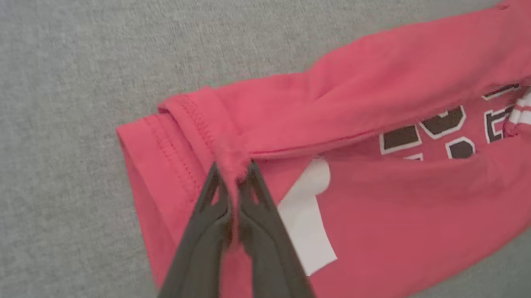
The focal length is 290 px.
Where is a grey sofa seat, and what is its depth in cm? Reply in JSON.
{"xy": [40, 21], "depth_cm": 13.7}
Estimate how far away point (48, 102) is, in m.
0.130
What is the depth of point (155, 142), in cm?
12.1
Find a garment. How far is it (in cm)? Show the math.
Location: (393, 218)
Endpoints: (350, 43), (428, 285)
Size in pixels = √((428 − 350)² + (285 − 43)²) = 254 px
Physical size ≈ 14.4 cm
Distance from the camera = focal length × physical size ÷ size in pixels = 290 × 14.4 ÷ 254 = 16.4 cm
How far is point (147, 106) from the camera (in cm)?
14.1
